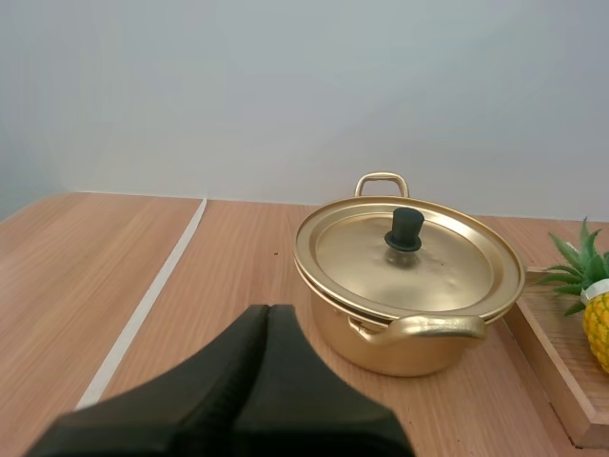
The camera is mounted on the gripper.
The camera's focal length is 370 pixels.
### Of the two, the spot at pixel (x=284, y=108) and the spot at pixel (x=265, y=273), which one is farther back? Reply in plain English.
In terms of distance to the camera, between the spot at pixel (x=284, y=108) and the spot at pixel (x=265, y=273) the larger belongs to the spot at pixel (x=284, y=108).

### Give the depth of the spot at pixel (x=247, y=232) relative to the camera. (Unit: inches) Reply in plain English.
The range from the camera to the spot at pixel (x=247, y=232) is 17.0 in.

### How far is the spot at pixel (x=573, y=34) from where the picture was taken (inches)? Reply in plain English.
The depth at the spot at pixel (x=573, y=34) is 15.1 in.

